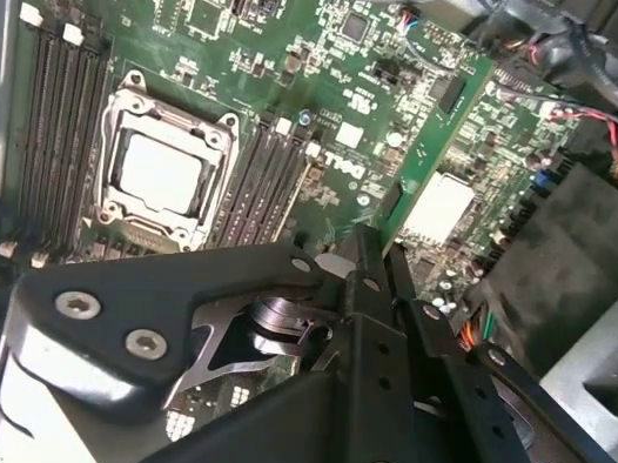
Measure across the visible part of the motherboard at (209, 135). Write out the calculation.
Actual span ≈ 32.1 cm
Endpoints: (12, 114), (543, 171)
Apparent span = sqrt((543 - 12)^2 + (171 - 114)^2) = 534 px
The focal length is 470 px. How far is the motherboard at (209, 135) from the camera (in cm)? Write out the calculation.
Distance = focal length * actual span / apparent span = 470 * 32.1 / 534 = 28.3 cm
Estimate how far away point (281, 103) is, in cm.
26.9
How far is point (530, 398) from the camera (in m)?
0.11
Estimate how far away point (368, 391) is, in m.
0.08
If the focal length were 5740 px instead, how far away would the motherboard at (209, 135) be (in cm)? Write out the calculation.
Distance = focal length * actual span / apparent span = 5740 * 32.1 / 534 = 345.0 cm
